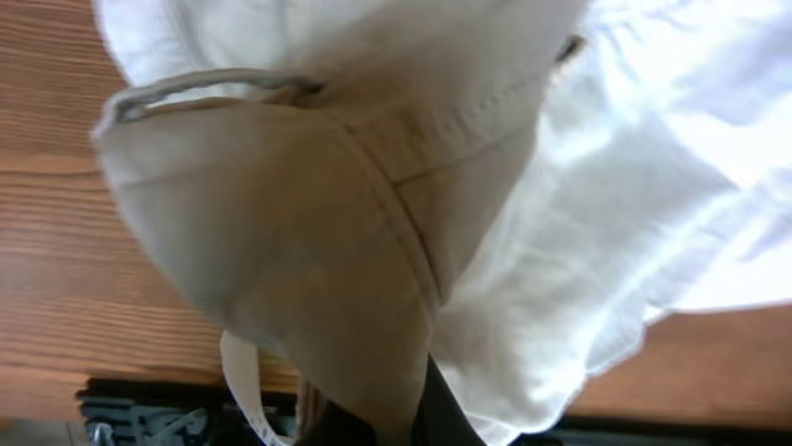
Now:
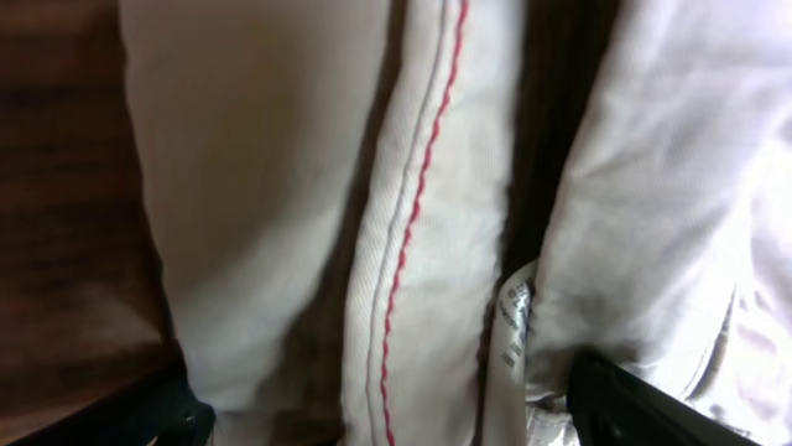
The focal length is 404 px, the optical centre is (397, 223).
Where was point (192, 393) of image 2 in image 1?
on the gripper
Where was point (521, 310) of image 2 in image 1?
out of view
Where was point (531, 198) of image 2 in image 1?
out of view
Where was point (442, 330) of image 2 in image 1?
out of view
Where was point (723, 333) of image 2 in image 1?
out of view
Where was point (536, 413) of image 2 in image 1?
out of view
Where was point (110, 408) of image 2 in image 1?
on the gripper
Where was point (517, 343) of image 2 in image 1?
out of view
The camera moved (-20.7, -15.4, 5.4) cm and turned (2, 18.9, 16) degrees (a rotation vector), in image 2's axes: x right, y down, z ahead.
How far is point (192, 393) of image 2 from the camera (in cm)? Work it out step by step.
Same point in image 1: it moves with the camera, so can't triangulate
Estimated depth ≈ 8.1 cm
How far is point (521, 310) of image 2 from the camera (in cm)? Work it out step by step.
Same point in image 1: out of view, so can't triangulate
Estimated depth ≈ 8.6 cm
